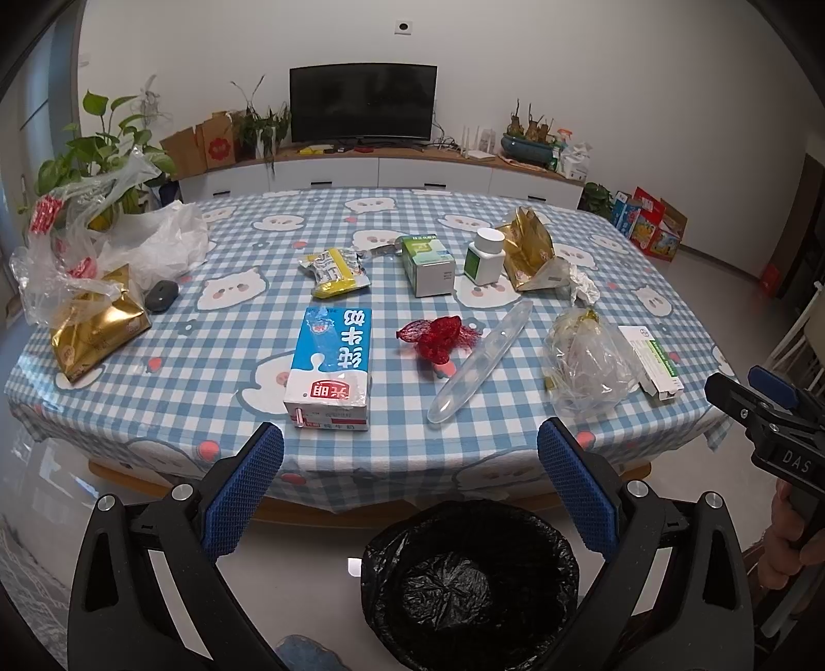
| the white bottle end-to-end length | 77 mm. |
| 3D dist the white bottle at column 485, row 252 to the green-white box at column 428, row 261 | 82 mm. |
